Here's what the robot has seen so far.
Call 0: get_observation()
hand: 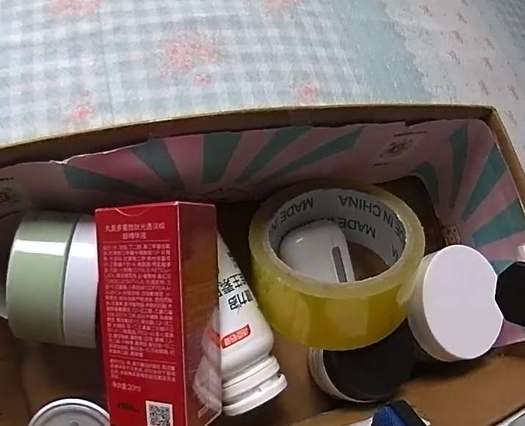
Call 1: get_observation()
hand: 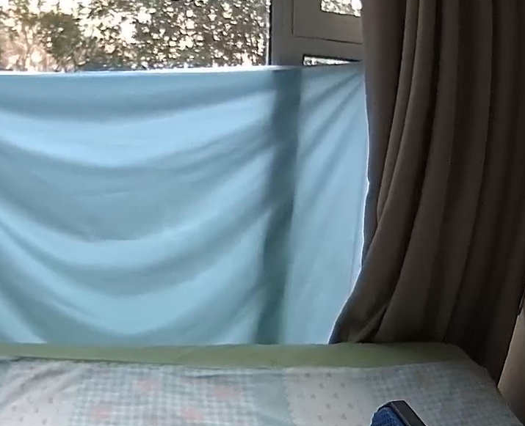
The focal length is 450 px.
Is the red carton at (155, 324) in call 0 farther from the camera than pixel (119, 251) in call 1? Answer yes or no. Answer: no
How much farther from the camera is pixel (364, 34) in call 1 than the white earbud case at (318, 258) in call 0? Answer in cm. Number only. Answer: 67.3
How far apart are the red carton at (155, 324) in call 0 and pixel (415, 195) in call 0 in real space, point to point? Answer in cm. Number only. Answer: 22.3
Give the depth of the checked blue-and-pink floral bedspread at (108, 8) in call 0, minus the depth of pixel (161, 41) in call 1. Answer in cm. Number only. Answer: -70.6
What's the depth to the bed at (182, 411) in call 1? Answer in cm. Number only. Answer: 78.5
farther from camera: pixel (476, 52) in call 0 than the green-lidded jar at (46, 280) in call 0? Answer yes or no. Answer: yes
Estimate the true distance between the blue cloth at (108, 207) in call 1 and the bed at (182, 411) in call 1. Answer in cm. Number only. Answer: 54.6
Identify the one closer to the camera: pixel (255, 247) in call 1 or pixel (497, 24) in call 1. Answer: pixel (497, 24) in call 1
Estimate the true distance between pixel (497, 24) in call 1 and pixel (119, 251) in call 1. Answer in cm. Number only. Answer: 109.0
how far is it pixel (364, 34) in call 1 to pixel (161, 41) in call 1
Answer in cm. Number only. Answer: 47.1
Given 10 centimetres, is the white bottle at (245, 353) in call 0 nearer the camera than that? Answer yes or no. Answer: no
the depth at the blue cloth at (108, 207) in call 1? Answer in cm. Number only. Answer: 108.0
